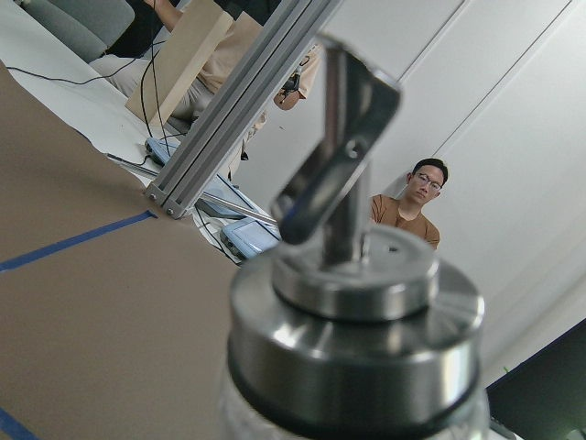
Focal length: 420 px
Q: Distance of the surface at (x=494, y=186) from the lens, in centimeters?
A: Looks like 237.8 centimeters.
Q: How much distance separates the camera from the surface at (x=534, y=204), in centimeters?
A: That's 236.6 centimeters.
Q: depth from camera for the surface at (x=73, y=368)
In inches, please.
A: It's about 12.6 inches away.
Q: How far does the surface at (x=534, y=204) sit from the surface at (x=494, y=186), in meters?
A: Around 0.239 meters, point to point.
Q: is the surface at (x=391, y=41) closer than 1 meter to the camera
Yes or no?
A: No.
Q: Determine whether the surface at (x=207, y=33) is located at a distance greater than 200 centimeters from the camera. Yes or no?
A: No.
